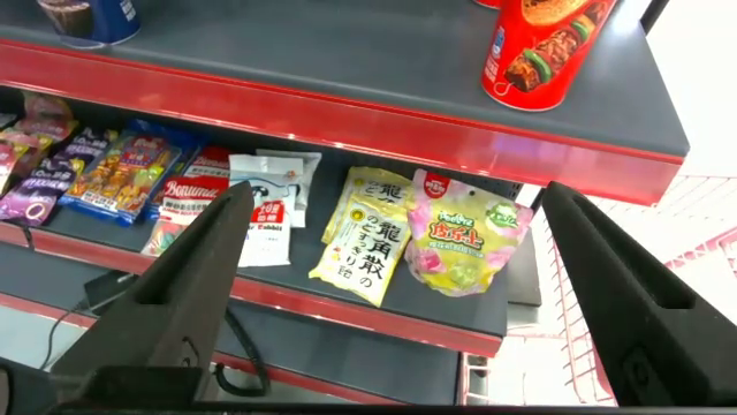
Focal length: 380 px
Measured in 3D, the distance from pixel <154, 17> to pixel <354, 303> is 18.4 in.
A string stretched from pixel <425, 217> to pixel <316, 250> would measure 8.8 in.
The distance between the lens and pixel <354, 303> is 24.5 in.
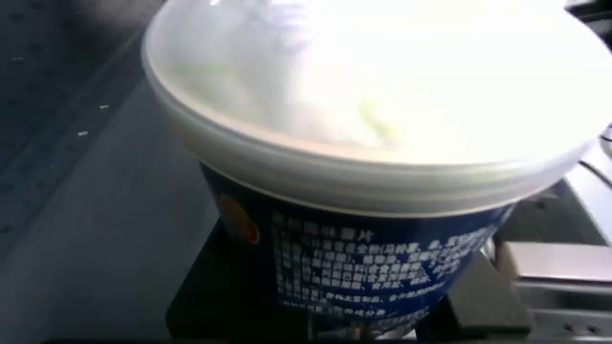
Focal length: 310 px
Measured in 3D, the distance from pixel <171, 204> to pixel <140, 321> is 4.3 in.
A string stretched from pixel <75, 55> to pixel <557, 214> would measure 25.5 in.
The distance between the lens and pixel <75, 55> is 13.5 in.
